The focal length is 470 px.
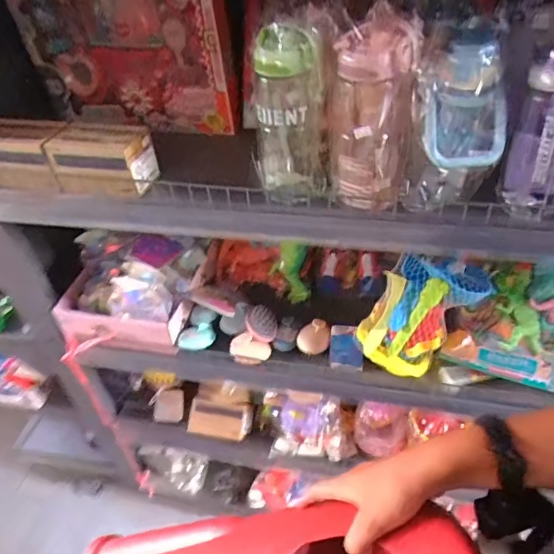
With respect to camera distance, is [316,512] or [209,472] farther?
[209,472]

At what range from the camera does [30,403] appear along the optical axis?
1398mm

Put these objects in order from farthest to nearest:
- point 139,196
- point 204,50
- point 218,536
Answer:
point 204,50 > point 139,196 > point 218,536

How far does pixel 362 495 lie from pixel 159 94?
795 millimetres

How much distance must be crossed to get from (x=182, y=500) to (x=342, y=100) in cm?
131.7

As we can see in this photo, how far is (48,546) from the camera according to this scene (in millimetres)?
1535

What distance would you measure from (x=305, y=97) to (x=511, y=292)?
0.54 meters

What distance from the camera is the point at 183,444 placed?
1317 millimetres

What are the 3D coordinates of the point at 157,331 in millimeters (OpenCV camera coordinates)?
(-255, 115, 997)

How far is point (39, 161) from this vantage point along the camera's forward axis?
0.75 metres

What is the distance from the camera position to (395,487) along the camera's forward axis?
0.44 m

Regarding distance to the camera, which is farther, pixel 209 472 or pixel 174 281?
pixel 209 472

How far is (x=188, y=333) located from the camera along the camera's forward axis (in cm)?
102.4

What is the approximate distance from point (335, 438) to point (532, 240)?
737 millimetres

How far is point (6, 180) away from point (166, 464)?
1.06 m

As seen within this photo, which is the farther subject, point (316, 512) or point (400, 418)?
point (400, 418)

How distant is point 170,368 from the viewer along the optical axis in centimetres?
108.9

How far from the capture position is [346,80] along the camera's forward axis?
592 millimetres

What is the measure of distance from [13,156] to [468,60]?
68.7 cm

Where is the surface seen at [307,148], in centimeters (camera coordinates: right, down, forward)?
(4.5, -18.8, 68.5)

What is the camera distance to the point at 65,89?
95.0 cm

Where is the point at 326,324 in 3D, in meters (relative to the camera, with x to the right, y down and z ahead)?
(0.107, 0.103, 1.013)

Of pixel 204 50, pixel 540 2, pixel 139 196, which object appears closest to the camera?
pixel 540 2
